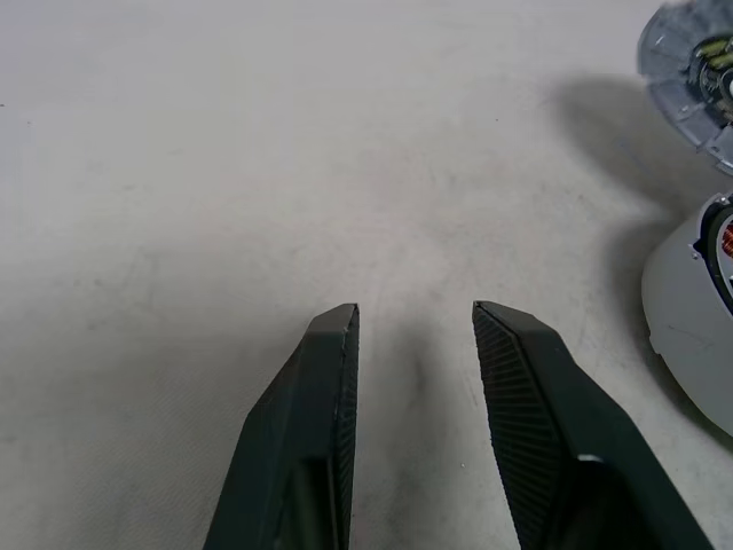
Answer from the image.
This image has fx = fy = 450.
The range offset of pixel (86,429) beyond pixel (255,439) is 3.5 cm.
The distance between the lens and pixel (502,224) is 15.4 cm.
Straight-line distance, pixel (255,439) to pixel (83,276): 8.7 cm.
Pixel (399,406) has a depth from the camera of 11.0 cm.
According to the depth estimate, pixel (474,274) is 14.0 cm from the camera.
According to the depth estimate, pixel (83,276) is 12.1 cm from the camera.
